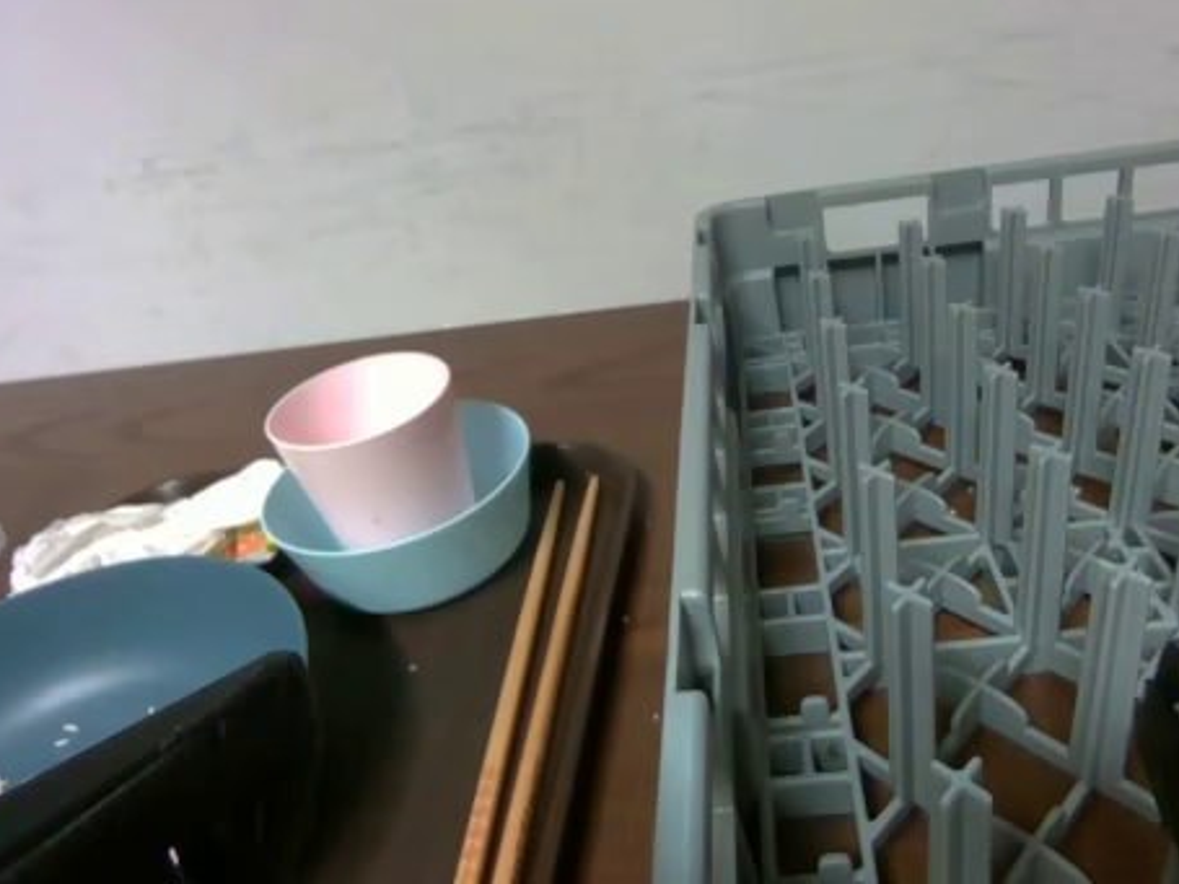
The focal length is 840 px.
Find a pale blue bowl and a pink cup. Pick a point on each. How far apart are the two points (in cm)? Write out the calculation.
Pale blue bowl: pixel (421, 571), depth ≈ 34.5 cm
Pink cup: pixel (392, 447), depth ≈ 32.8 cm
Gap across the image ≈ 5.2 cm
Depth gap = 34.5 − 32.8 = 1.7 cm
Straight-line distance = √(gap across the image² + depth gap²) = √(5.2² + 1.7²) = 5.5 cm
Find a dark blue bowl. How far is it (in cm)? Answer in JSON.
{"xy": [86, 651], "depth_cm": 33.7}
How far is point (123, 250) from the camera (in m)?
0.61
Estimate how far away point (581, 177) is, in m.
0.58
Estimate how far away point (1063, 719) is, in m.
0.27
